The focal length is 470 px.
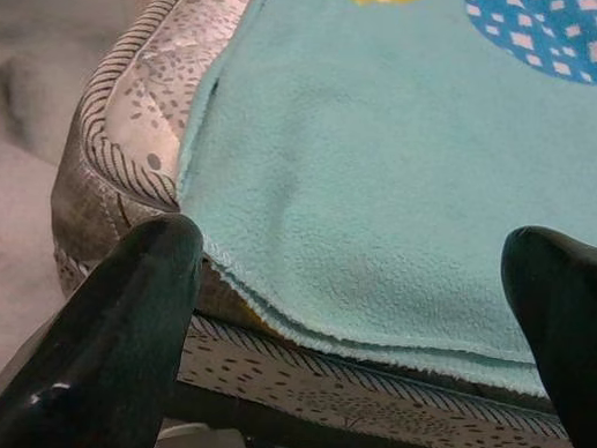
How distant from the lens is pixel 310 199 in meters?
0.18

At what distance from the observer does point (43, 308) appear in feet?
1.84

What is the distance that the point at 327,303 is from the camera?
6.63 inches

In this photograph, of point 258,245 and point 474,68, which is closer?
point 258,245

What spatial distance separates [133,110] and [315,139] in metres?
0.08

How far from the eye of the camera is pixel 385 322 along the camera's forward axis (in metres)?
0.17

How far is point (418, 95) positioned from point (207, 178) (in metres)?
0.12

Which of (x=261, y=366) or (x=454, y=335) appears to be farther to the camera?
(x=261, y=366)

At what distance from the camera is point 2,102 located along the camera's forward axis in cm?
72.9

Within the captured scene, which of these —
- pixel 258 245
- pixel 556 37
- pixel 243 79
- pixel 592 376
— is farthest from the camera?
pixel 556 37

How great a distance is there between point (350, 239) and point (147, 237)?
100mm

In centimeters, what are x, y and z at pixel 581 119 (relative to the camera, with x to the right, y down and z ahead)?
(16.1, -6.0, 25.5)

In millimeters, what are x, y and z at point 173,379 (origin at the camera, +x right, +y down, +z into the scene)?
(-23, 29, 89)

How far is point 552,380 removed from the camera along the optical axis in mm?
80

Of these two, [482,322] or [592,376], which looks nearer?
[592,376]

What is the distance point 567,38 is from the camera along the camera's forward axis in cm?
30.4

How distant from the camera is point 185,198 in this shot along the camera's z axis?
0.574 feet

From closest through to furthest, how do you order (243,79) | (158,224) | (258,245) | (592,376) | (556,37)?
(592,376), (158,224), (258,245), (243,79), (556,37)

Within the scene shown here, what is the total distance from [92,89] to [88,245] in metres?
0.07

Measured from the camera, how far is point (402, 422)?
9.88 inches

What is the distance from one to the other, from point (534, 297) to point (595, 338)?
0.065ft

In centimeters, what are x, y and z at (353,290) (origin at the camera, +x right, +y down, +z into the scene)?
(2.0, 2.4, 17.0)
